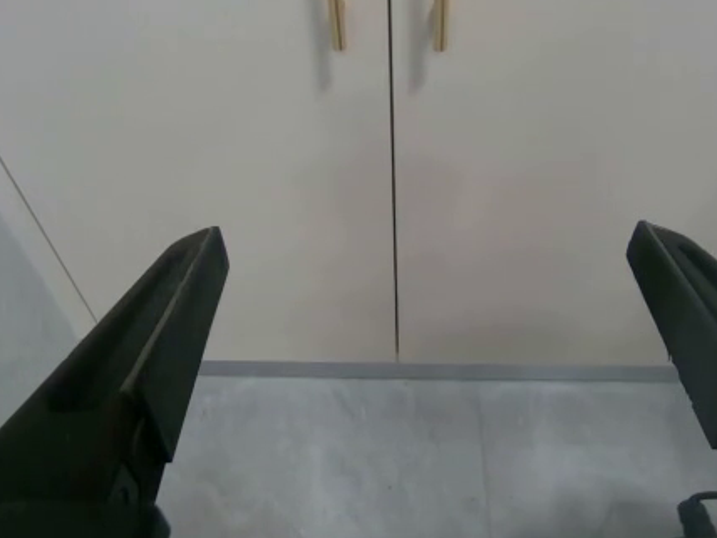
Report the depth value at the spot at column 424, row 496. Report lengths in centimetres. 70.9 cm
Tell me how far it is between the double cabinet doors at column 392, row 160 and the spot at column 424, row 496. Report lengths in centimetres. 44.5 cm
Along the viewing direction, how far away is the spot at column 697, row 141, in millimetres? 480 mm
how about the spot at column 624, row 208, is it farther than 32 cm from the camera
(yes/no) yes
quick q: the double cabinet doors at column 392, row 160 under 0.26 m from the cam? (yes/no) no
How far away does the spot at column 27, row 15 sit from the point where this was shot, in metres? 0.452 m
